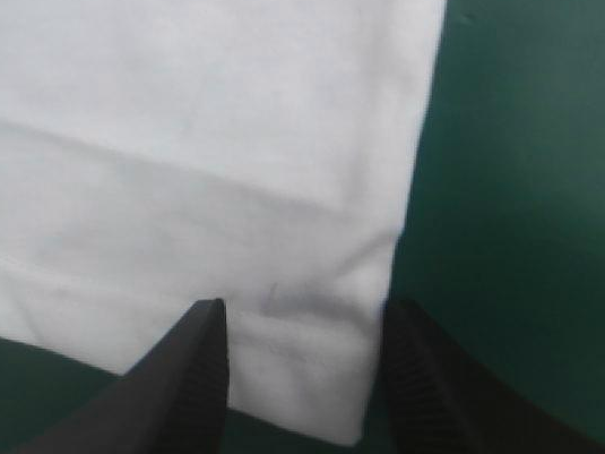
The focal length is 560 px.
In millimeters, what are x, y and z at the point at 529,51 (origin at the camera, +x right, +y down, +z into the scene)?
(41, -32, 100)

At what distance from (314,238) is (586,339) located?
58mm

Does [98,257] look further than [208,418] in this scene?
Yes

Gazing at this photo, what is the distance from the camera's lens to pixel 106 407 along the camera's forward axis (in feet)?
0.262

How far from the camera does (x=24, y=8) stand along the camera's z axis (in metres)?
0.117

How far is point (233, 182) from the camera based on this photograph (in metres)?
0.119

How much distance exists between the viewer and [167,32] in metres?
0.113

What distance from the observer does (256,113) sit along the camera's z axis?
4.46 inches

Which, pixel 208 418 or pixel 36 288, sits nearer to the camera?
pixel 208 418

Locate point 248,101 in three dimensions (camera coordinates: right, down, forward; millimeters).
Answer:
(-11, -26, 113)

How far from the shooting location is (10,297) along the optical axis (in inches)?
5.60

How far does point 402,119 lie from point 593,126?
34mm

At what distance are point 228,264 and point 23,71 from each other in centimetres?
6.2

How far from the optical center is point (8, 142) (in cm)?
12.9

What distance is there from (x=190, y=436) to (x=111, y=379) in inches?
2.34

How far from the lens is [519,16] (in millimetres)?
98

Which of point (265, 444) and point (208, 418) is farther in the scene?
point (265, 444)

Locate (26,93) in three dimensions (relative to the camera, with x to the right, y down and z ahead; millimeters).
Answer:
(-62, -30, 124)

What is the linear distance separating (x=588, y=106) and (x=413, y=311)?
4.9cm

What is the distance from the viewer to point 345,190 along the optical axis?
0.376 feet

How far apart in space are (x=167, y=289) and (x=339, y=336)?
4.2cm
